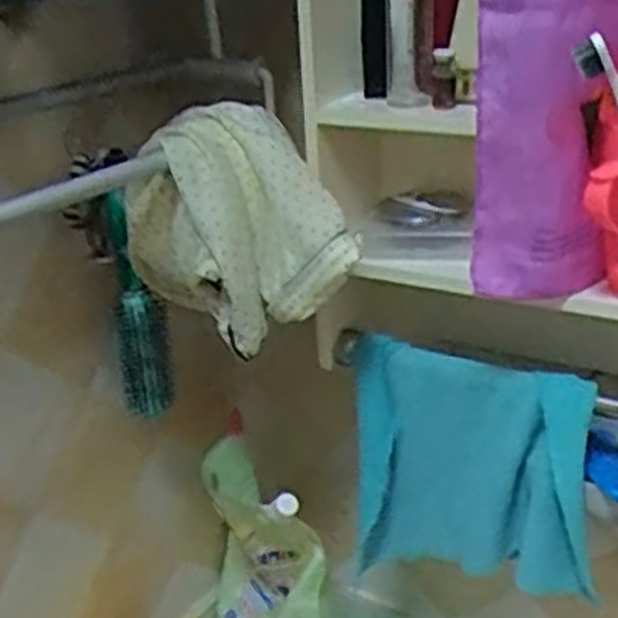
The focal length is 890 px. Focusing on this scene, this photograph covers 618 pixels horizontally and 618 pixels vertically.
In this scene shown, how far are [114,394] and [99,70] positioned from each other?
0.895 feet

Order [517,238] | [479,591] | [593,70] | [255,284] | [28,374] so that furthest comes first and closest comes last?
1. [479,591]
2. [28,374]
3. [255,284]
4. [517,238]
5. [593,70]

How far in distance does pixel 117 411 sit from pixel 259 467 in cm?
20.2

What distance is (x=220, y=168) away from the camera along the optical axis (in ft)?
1.974

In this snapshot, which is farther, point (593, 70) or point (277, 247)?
point (277, 247)

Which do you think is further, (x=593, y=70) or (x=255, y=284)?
(x=255, y=284)

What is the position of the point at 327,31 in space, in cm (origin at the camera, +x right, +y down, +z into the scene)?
(1.3, -19.0, 61.7)

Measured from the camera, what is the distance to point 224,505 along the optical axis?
80.0 cm

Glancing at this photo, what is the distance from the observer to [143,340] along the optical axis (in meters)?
0.724

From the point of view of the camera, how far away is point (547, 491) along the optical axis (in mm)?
636

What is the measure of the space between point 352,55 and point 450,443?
0.296 metres

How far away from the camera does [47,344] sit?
680mm

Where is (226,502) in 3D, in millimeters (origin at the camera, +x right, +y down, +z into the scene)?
(-74, 174, 799)

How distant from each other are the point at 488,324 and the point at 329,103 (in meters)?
0.271

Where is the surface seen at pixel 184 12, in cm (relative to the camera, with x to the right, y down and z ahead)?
(-8.8, -20.9, 63.5)

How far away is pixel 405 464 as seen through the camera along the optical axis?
2.303 ft

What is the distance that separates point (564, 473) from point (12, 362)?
0.406 m

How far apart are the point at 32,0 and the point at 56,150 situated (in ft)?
0.598

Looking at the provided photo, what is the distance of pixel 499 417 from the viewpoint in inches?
25.82

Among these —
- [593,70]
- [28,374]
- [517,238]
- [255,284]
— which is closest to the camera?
[593,70]

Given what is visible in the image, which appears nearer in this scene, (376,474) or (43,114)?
(43,114)

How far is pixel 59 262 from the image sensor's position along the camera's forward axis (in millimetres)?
650

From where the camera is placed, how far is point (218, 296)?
0.621 metres
